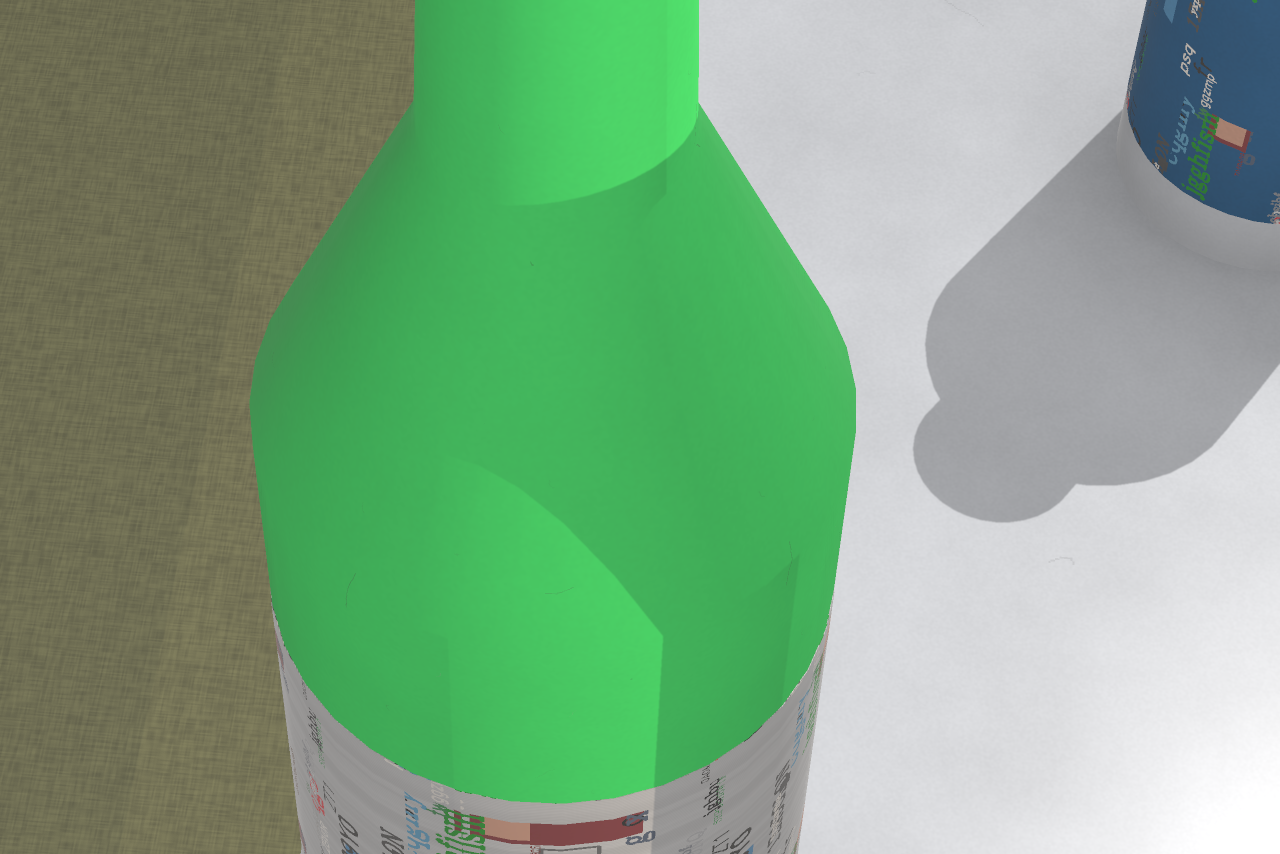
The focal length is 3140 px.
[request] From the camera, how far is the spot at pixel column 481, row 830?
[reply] 0.407 m, roughly.
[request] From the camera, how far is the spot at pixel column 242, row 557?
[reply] 1.675 m, roughly.
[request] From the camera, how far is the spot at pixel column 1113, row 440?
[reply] 0.623 m, roughly.
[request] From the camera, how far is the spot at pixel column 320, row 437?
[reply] 0.372 m, roughly.
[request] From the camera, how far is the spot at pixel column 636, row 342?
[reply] 0.352 m, roughly.
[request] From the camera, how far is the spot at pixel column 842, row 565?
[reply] 0.603 m, roughly.
